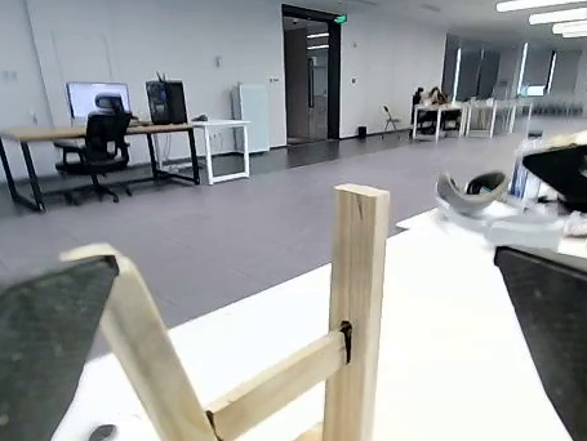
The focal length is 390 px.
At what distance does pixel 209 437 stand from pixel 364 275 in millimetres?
116

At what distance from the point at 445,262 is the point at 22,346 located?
0.744m

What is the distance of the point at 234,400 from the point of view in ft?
0.577

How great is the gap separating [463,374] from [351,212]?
31.7cm

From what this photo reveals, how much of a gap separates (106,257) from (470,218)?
890mm

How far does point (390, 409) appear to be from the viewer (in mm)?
383

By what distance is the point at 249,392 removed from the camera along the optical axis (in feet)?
0.596

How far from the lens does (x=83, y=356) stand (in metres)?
0.076

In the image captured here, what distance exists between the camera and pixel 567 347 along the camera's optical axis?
7.3cm

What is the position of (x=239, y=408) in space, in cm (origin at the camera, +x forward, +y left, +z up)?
(17.6, 2.5, -8.8)

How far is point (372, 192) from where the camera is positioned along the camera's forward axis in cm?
21.0

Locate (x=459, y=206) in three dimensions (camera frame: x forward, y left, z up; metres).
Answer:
(0.889, -0.366, 0.028)

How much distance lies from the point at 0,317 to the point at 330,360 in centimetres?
19.0

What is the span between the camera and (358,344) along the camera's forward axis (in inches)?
9.20

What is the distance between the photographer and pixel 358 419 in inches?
9.78

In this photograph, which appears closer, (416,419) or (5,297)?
(5,297)

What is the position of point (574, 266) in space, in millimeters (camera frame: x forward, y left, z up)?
(73, -51, -8)

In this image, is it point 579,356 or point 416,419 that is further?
point 416,419

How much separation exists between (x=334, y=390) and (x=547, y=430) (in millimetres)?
248

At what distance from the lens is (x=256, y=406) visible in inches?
7.23
